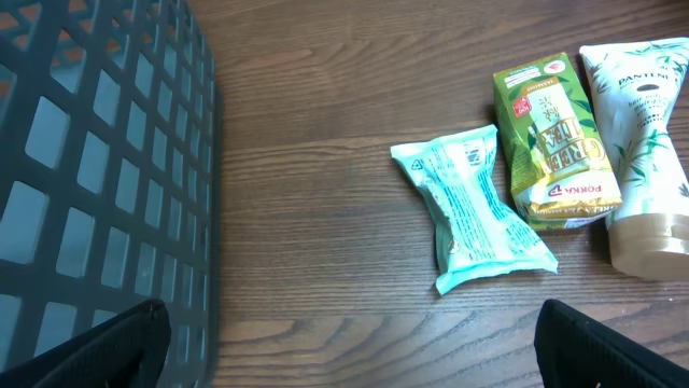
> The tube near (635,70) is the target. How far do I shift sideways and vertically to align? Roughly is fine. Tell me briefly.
23 cm to the right and 4 cm up.
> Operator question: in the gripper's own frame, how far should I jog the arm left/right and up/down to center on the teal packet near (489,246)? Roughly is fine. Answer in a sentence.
You'd move 10 cm to the right and 6 cm down.
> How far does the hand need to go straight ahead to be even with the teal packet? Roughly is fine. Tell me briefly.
About 13 cm.
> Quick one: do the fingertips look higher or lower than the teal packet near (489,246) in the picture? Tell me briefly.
In the picture, the fingertips appear lower than the teal packet near (489,246).
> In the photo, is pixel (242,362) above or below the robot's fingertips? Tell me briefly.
Pixel (242,362) appears below the robot's fingertips in the photo.
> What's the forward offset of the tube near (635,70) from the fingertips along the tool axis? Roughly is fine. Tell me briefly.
About 22 cm along the axis.
